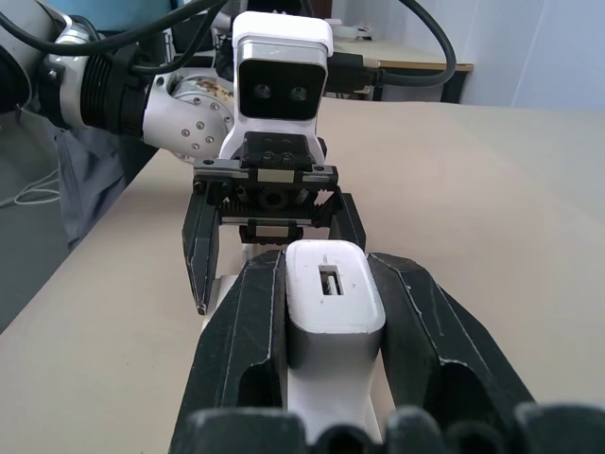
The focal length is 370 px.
<question>is the spot at (x=263, y=26) nearer to camera compared to the spot at (x=255, y=119)
Return a boolean.</question>
<answer>true</answer>
<question>Check the photo: how much farther is the spot at (x=79, y=109) than the spot at (x=218, y=199)? Tell me briefly.</question>
<answer>Roughly 0.052 metres.</answer>
<question>Estimate depth: the spot at (x=25, y=67). Tell me briefly.</question>
<answer>0.220 metres from the camera.</answer>
<question>I'd like to know which is nearer the camera: the spot at (x=61, y=294) or the spot at (x=336, y=321). Answer in a sentence.</question>
<answer>The spot at (x=336, y=321) sits closer.</answer>
<question>Using depth, how far is the spot at (x=79, y=109) from the spot at (x=25, y=67)? Tell me briefly.</question>
<answer>Roughly 0.035 metres.</answer>
